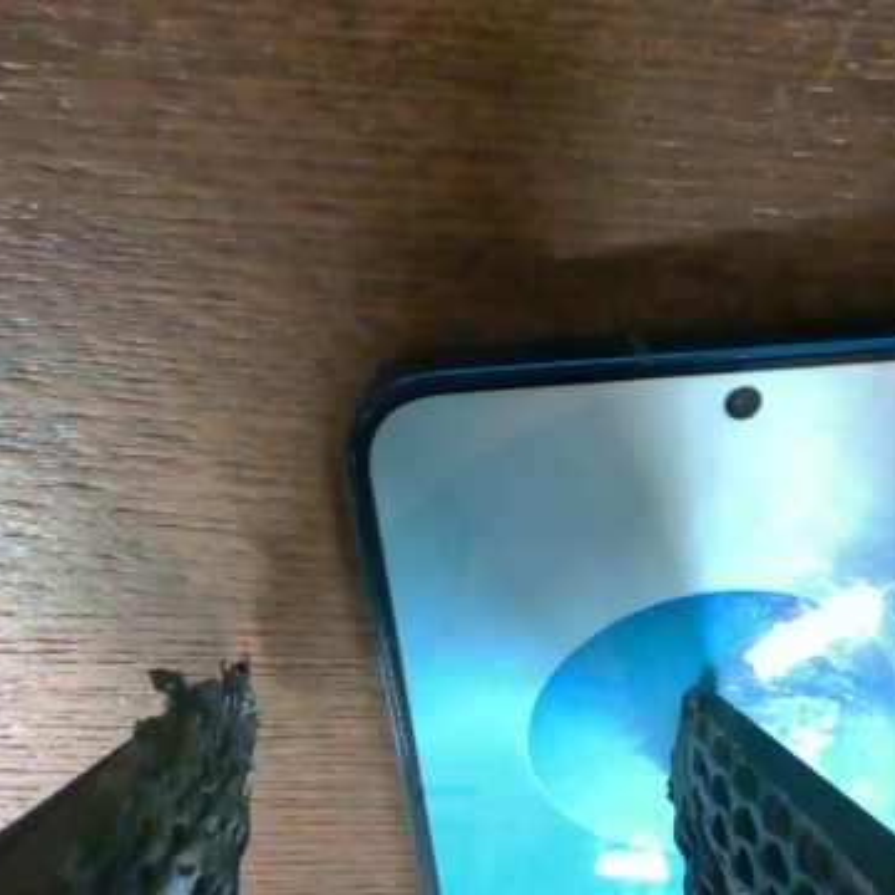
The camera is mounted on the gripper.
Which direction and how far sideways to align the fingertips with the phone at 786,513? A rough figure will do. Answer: 3 cm right.
